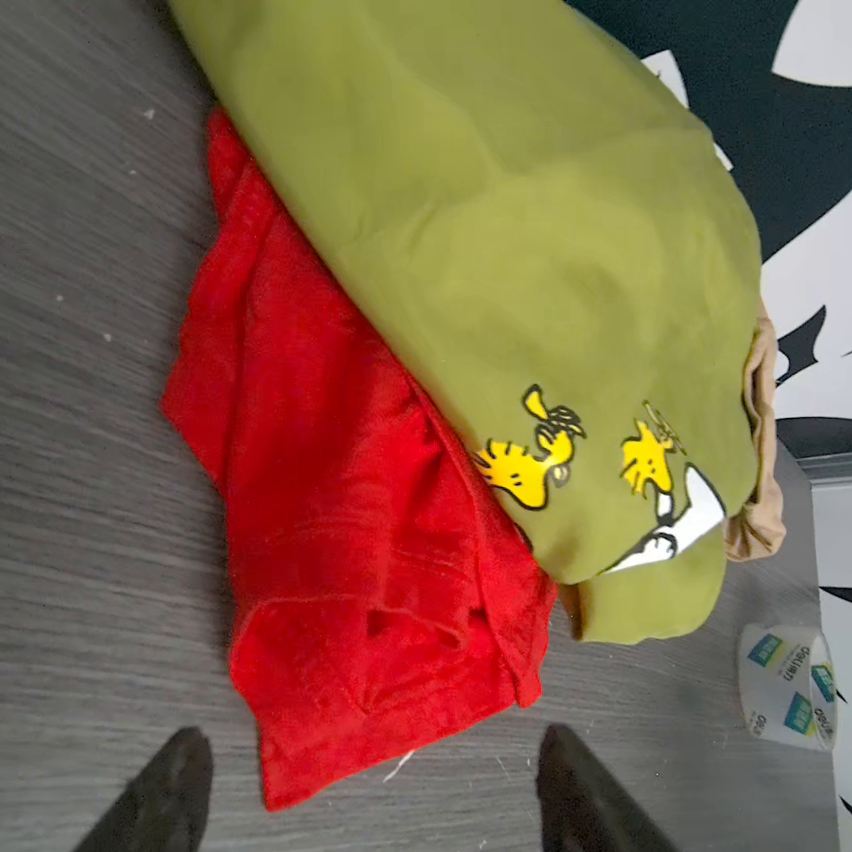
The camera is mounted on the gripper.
Operator: Would rotating the camera to the right push the beige cloth at [742, 544] further from the centre of view?
Robot: no
Operator: Which thirds line would the beige cloth at [742, 544] have to cross the centre of the frame to reach: left or right?
Robot: left
